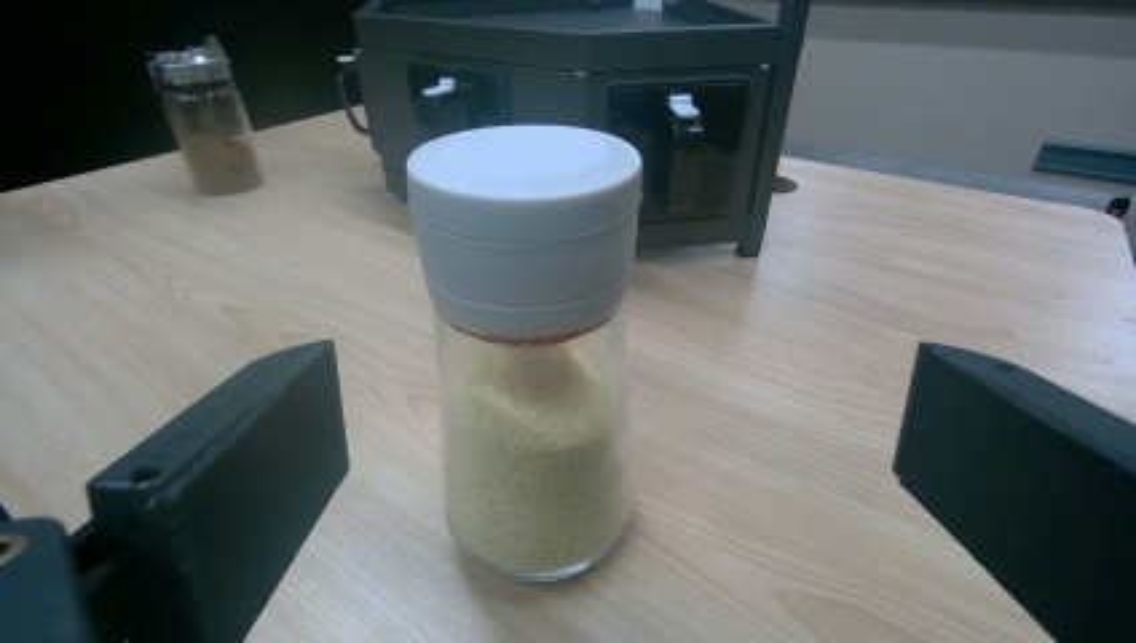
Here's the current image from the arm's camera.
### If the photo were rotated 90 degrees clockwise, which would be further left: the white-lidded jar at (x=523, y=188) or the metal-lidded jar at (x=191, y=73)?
the white-lidded jar

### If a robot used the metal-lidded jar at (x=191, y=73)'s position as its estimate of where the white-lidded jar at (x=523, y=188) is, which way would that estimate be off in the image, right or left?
left

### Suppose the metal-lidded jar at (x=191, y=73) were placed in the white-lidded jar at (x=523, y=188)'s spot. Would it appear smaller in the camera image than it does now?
no

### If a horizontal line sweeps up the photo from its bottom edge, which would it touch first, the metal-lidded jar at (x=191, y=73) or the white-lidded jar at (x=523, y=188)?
the white-lidded jar

